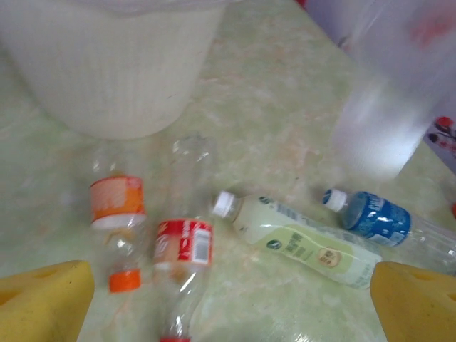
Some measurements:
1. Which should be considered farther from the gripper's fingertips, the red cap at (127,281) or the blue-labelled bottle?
the blue-labelled bottle
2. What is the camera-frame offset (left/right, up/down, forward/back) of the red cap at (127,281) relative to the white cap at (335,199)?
left: 24.9 centimeters; down: 6.7 centimeters; back: 12.3 centimeters
